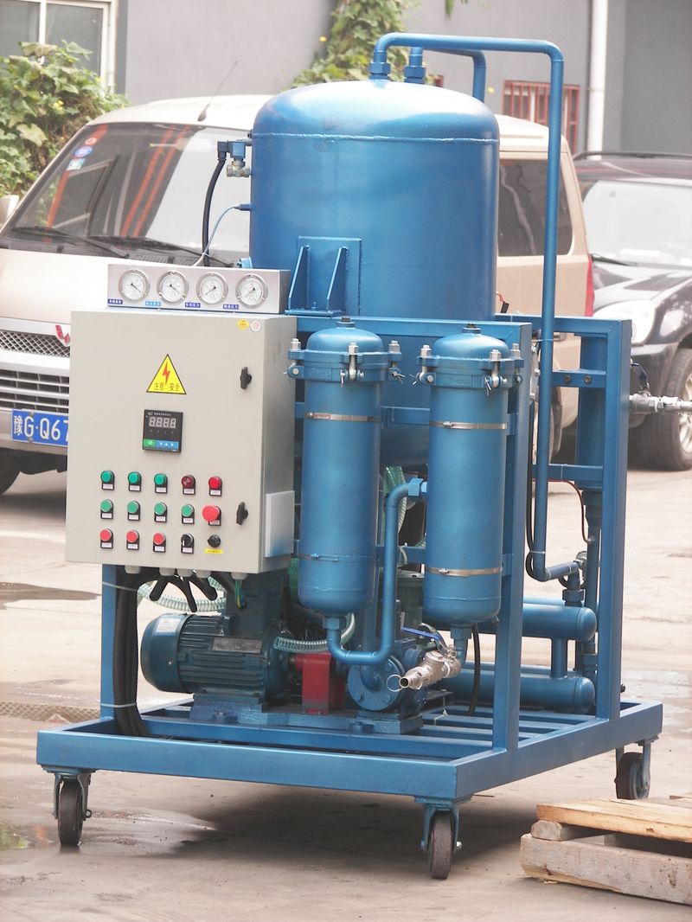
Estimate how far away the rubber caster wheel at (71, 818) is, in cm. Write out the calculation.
Endpoints: (70, 778), (70, 849)
True size ≈ 17.1 cm
Size in the image = 849 - 778 = 71 px
Focal length ≈ 4730 px
Distance = focal length × true size / size in the image = 4730 × 17.1 / 71 = 1139.2 cm
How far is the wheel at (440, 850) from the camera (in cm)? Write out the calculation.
Endpoints: (442, 811), (439, 880)
True size ≈ 16.0 cm
Size in the image = √((442 - 439)² + (880 - 811)²) = 69 px
Distance = focal length × true size / size in the image = 4730 × 16.0 / 69 = 1096.8 cm
